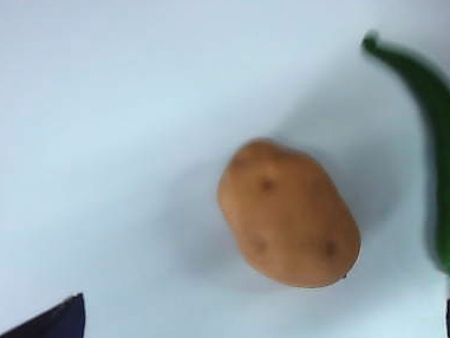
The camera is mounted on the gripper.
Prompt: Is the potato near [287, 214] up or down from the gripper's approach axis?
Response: Down.

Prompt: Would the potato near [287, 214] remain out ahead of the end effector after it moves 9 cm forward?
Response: Yes.

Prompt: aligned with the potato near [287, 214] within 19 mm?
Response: No.

